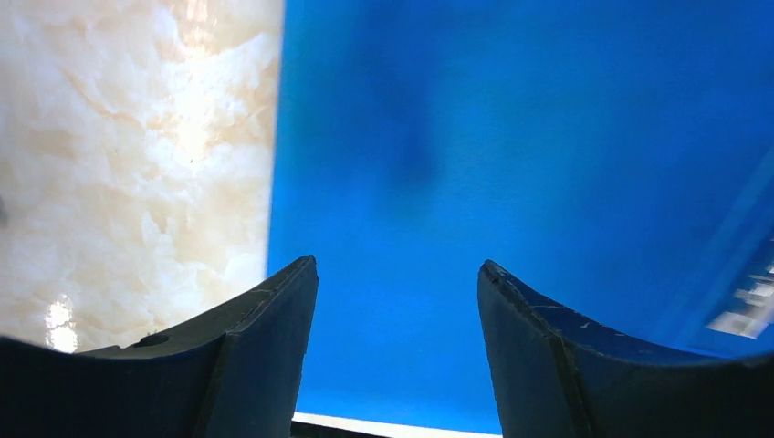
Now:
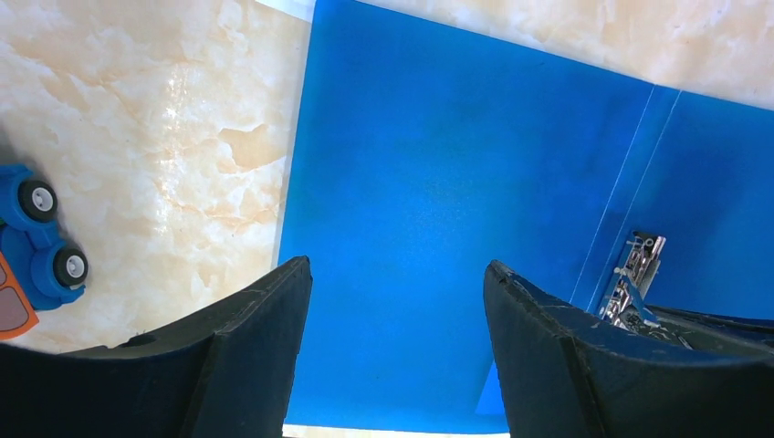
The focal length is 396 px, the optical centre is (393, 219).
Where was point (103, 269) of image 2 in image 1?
[20, 203]
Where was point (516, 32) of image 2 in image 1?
out of view
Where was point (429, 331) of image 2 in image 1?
[472, 309]
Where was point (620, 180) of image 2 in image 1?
out of view
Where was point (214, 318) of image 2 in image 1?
on the gripper
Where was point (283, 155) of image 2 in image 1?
[258, 33]
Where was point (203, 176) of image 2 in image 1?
[137, 66]
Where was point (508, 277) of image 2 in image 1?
on the gripper
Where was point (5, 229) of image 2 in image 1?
out of view
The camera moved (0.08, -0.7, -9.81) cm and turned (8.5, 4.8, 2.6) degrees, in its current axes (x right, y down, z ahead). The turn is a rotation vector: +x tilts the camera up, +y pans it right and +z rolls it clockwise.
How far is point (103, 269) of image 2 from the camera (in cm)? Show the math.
Match in image 1: (20, 203)
Lens distortion: small
Without the rotation = (20, 203) rotated by (-8.5, -4.8, -2.6) degrees = (-51, 283)
Disparity in x = -51 - 103 = -154 px
Pixels from centre = -51 - 393 = -444 px
Depth = (focal length · move right - pixels from centre · move ahead) / disparity = (396 · 0.08 - (-444) · (-9.81)) / (-154) = (31.68 - 4355.64) / (-154) = -4323.96 / (-154) = 28.1 cm
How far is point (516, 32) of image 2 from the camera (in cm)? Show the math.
Match in image 1: out of view, so can't triangulate
Estimated depth ≈ 25.5 cm
